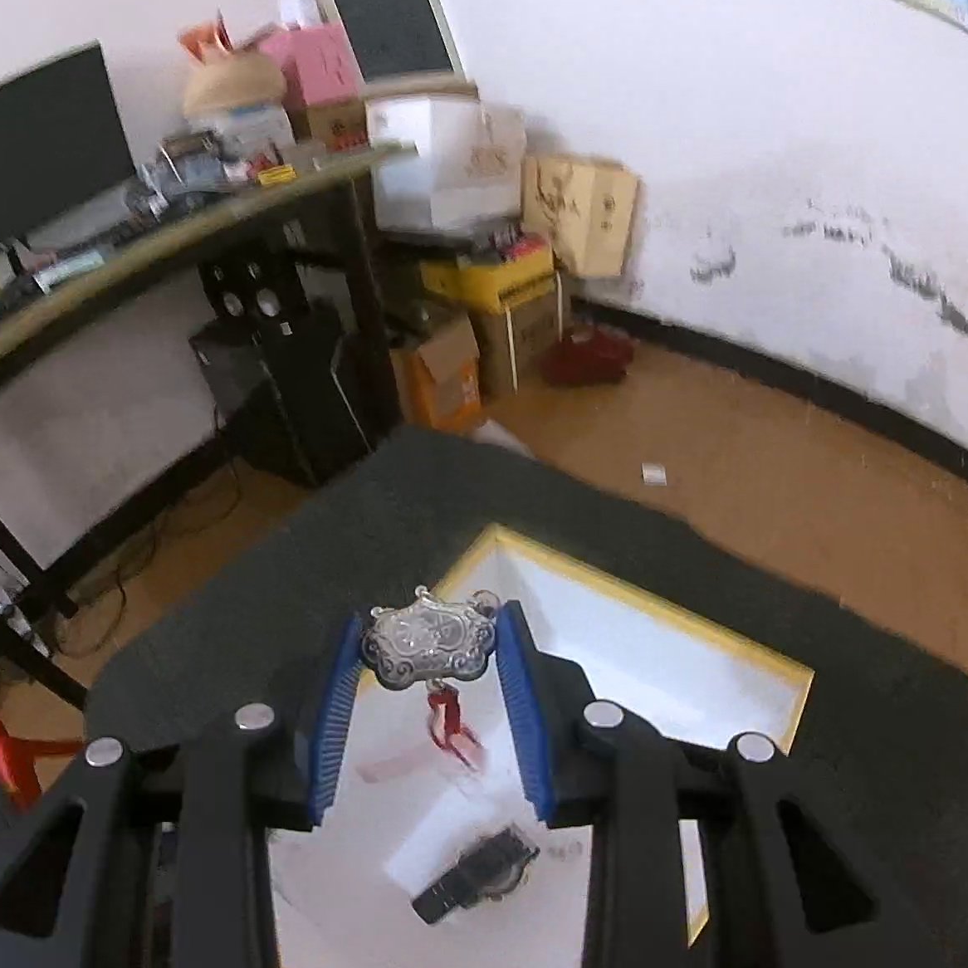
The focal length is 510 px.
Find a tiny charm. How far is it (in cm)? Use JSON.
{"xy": [429, 639], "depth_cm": 11.8}
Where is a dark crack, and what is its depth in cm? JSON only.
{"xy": [706, 271], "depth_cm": 121.1}
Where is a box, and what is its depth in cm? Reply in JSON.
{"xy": [577, 201], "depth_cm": 120.0}
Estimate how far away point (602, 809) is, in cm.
6.0
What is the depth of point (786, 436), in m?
1.12
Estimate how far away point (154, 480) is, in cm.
125.2
